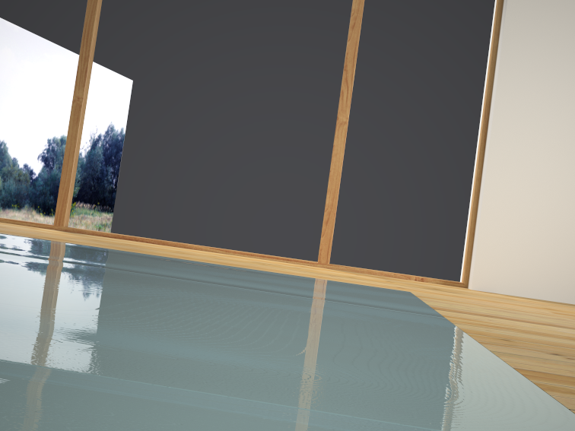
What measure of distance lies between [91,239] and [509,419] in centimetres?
353

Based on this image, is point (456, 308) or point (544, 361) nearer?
point (544, 361)

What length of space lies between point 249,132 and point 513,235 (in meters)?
1.89

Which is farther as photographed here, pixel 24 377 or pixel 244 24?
pixel 244 24

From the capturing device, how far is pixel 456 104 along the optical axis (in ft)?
15.0

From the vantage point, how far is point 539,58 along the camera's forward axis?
441cm

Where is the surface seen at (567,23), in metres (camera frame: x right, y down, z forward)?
(1.83, -1.25, 4.40)

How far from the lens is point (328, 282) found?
3182mm

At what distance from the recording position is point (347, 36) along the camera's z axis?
4.66m

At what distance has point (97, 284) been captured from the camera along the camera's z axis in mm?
1807

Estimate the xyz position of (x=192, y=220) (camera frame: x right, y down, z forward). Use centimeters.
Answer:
(-66, 4, 470)

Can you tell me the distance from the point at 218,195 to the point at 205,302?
2.97 meters

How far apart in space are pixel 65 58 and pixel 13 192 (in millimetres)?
1034

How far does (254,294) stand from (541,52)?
3.17 metres

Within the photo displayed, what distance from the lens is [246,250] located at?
466 centimetres

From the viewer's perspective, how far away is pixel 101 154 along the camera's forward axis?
4763mm

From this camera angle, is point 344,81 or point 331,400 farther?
point 344,81

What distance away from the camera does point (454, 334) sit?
5.87ft

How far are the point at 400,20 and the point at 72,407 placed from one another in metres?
4.35

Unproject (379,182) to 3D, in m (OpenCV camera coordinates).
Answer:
(0.63, -0.23, 4.61)

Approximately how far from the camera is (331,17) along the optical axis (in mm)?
4670

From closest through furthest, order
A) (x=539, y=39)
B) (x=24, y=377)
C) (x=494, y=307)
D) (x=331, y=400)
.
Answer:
(x=24, y=377), (x=331, y=400), (x=494, y=307), (x=539, y=39)

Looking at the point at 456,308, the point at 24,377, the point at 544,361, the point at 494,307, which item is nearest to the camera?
the point at 24,377
